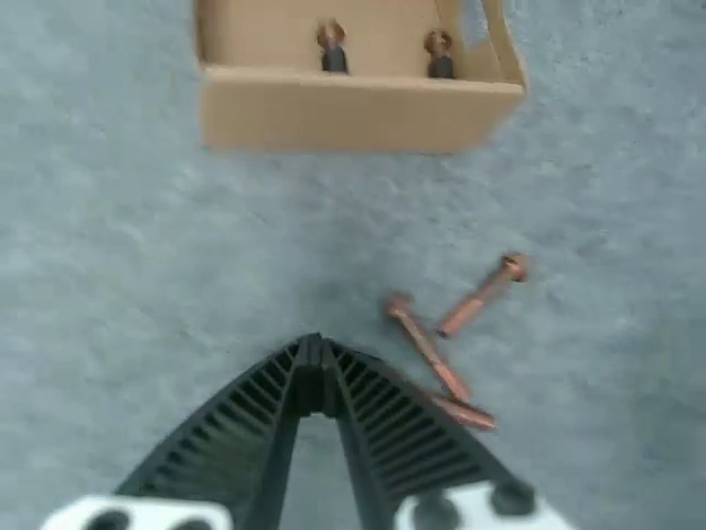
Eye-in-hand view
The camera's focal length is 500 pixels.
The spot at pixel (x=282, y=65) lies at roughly 34.2 centimetres from the camera.
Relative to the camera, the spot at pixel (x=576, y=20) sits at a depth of 44.5 centimetres.
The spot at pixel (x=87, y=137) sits 29.1 centimetres from the camera.
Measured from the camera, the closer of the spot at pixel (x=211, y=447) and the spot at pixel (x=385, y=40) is the spot at pixel (x=211, y=447).
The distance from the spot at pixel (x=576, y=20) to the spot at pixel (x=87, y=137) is 41.2 centimetres.
